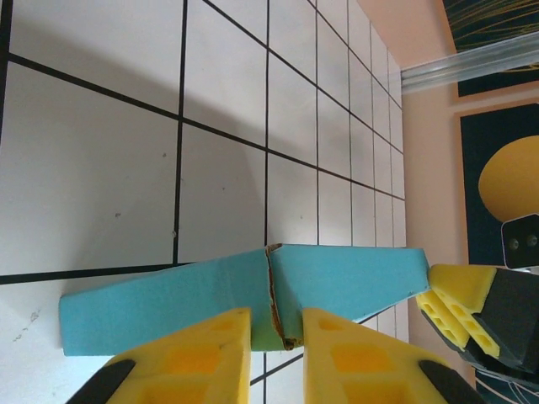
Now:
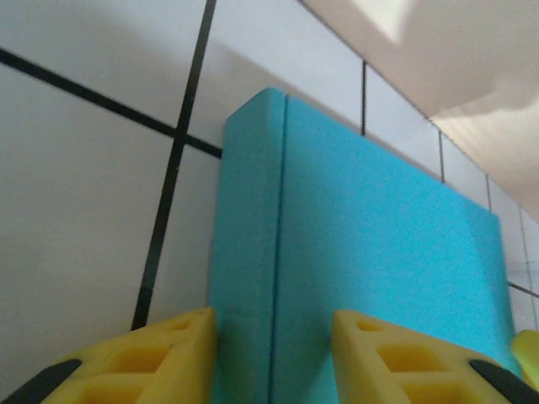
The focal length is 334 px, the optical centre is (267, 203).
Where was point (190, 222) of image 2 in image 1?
out of view
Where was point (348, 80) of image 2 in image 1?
out of view
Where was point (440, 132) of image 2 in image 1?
out of view
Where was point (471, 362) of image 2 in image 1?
on the gripper
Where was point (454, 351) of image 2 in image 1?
on the gripper
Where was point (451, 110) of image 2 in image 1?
out of view
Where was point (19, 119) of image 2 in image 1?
out of view
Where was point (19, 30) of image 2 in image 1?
out of view
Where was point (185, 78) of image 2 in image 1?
out of view
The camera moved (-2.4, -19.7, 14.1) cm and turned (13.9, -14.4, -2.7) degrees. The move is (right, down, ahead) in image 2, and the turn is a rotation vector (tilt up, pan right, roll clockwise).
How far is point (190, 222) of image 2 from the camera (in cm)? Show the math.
Match in image 1: out of view, so can't triangulate
Estimated depth: about 10.5 cm
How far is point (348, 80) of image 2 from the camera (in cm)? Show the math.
Match in image 1: out of view, so can't triangulate
Estimated depth: about 18.1 cm
